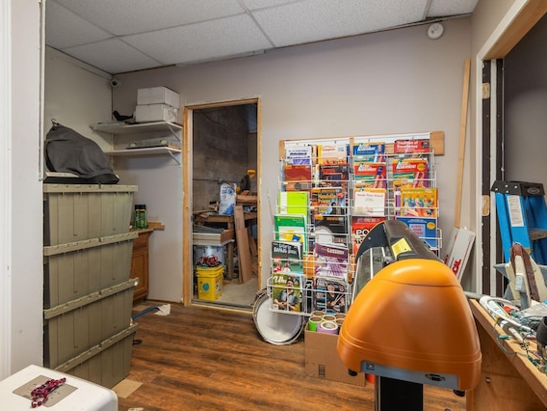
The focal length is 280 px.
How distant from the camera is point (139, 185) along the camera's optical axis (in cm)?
325

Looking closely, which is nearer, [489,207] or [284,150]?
[489,207]

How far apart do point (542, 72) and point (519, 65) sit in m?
0.20

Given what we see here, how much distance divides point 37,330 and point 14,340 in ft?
0.30

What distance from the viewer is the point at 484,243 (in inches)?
76.6

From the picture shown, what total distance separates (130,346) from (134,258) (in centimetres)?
125

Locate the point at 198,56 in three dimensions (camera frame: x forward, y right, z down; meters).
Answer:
(2.79, -0.74, -1.47)

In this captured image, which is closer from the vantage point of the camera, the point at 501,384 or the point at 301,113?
the point at 501,384

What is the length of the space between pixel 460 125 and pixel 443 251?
102cm

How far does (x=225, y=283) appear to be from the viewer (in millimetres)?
3876

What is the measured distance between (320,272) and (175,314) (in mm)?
1623

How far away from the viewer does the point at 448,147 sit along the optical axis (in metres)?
2.30

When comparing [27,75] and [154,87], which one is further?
[154,87]

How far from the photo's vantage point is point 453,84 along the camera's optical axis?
7.47ft

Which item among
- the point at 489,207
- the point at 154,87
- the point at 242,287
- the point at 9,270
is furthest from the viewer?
the point at 242,287

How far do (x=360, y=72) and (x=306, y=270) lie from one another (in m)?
1.79

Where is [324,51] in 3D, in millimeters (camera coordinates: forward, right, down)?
(2578, 461, -1405)

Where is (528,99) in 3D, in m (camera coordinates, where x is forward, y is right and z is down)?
(2.02, 1.83, -0.76)

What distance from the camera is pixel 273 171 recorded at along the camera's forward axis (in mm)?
2767

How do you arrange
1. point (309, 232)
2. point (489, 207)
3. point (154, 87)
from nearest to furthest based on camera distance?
point (489, 207) < point (309, 232) < point (154, 87)

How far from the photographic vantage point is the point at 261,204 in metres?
2.82

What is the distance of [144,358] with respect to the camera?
2.12m

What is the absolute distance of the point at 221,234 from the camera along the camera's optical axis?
11.3 ft
